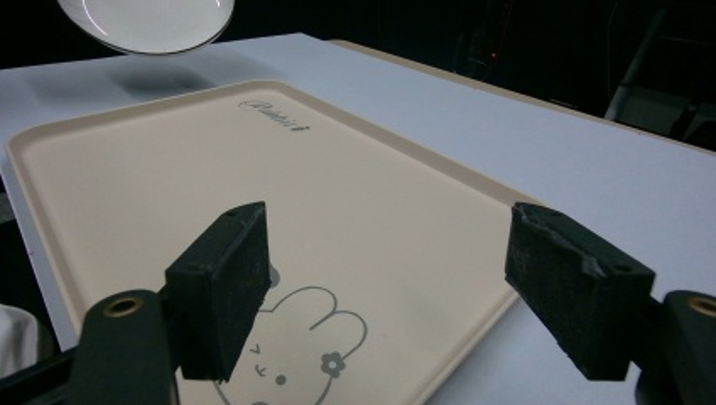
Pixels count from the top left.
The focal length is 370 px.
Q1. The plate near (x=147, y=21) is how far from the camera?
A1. 414 mm

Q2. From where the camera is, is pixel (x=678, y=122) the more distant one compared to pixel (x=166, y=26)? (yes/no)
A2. yes

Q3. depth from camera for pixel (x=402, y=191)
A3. 287 mm

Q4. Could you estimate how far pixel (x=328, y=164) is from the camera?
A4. 317 mm

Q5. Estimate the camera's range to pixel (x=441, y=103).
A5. 462 mm

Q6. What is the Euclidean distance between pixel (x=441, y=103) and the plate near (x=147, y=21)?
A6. 357 mm

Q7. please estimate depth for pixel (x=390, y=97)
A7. 472 mm

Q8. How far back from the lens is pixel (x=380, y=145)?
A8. 345 mm

